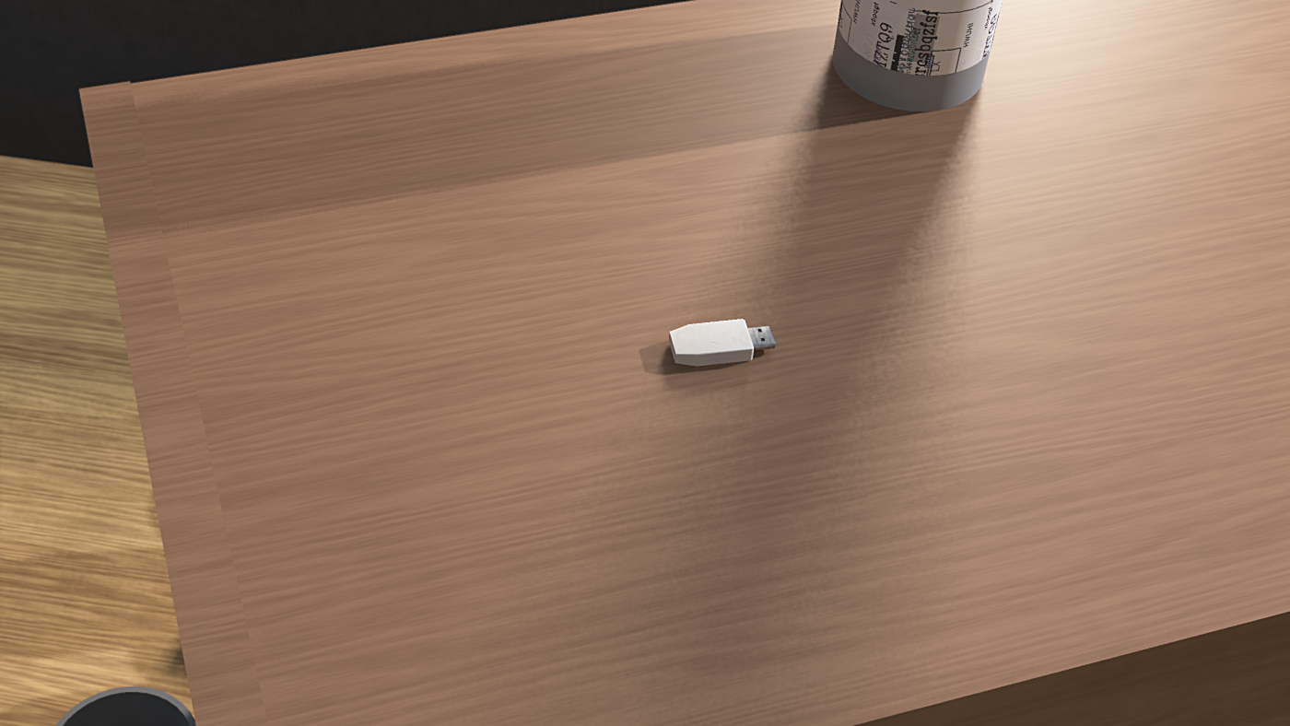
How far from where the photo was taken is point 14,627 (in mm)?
976

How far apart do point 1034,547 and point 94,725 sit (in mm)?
518

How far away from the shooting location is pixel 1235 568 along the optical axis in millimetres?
474

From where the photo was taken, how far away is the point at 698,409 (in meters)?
0.50

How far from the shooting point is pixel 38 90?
1350mm

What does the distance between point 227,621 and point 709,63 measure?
0.872ft

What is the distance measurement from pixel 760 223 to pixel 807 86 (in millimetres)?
72

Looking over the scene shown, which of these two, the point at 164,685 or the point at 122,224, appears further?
the point at 164,685

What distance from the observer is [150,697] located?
0.83m

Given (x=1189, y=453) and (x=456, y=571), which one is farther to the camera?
(x=1189, y=453)

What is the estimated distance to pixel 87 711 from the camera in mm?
824

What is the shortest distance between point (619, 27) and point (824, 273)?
0.442 feet

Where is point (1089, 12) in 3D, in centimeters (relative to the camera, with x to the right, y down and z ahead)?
(15.8, -12.5, 64.4)

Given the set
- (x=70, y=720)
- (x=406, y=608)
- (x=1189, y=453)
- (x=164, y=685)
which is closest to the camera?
(x=406, y=608)

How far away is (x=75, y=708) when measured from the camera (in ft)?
2.69

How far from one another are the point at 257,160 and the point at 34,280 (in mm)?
653

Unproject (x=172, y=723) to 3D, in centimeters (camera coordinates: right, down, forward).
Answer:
(-21.8, 16.7, 83.5)

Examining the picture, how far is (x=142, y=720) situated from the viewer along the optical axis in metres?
0.84

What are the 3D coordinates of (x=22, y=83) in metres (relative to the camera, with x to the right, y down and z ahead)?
(-0.463, -0.208, 1.347)

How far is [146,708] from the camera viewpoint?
2.740ft

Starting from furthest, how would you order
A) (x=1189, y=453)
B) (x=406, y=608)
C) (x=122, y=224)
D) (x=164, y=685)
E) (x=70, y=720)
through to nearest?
(x=164, y=685), (x=70, y=720), (x=122, y=224), (x=1189, y=453), (x=406, y=608)

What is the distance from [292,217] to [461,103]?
0.07 m

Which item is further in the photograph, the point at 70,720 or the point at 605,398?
the point at 70,720
